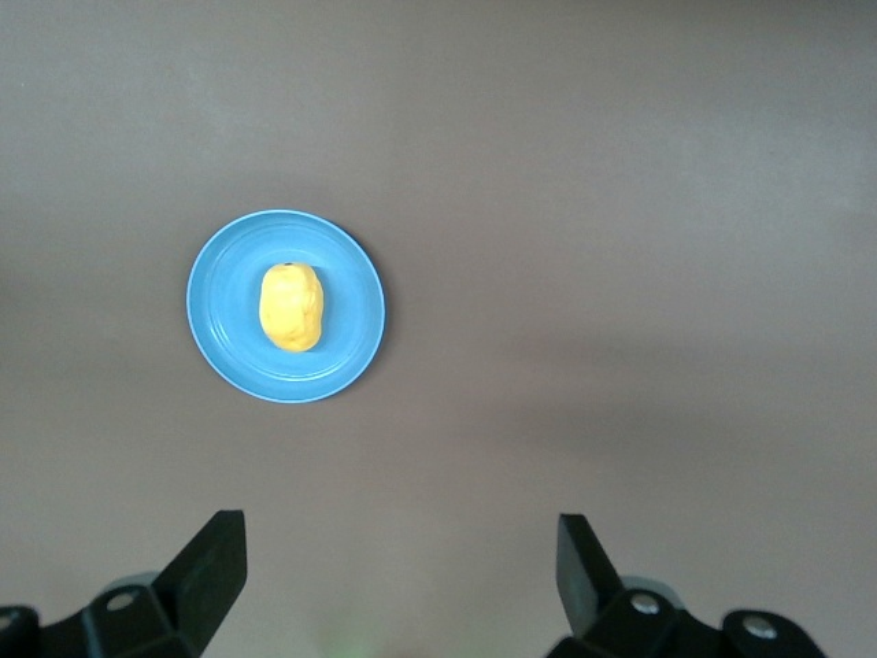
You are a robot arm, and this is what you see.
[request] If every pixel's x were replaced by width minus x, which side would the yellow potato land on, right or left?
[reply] right
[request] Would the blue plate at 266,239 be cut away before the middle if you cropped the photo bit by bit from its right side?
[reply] no
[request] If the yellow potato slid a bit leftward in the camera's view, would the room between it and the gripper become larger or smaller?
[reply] larger
